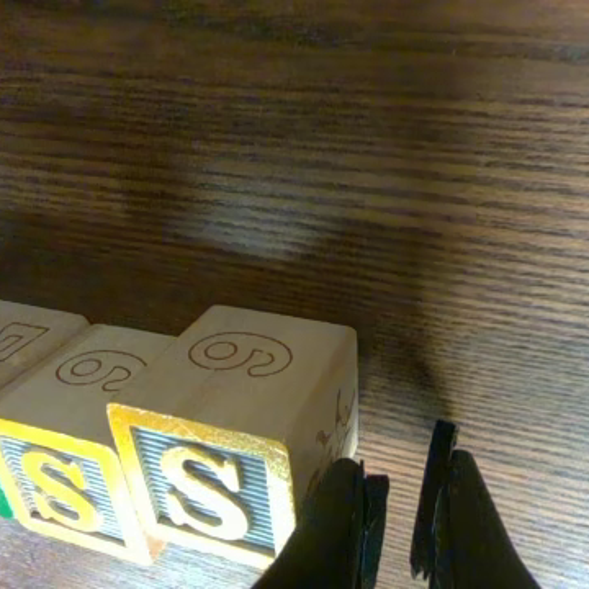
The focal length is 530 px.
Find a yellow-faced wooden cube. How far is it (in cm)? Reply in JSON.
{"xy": [41, 426], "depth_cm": 8.7}
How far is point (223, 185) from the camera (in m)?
0.09
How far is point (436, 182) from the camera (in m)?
0.08
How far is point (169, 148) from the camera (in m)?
0.09
